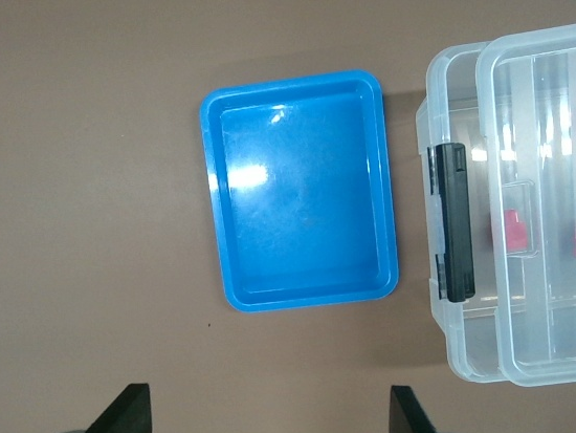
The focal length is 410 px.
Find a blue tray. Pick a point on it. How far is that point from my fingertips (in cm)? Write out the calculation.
Where the fingertips would meet: pixel (270, 409), depth: about 16.4 cm
Blue tray: pixel (295, 147), depth: about 61.5 cm
Forward = object depth - fingertip depth = 61.5 - 16.4 = 45.1 cm
Right of the fingertips: about 1.1 cm
Down from the fingertips: about -22.7 cm
Distance = sqrt(forward^2 + right^2 + down^2) = sqrt(45.1^2 + 1.1^2 + (-22.7)^2) = 50.5 cm
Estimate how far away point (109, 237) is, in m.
0.64
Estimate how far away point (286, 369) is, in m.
0.66
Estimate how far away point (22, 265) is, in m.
0.65
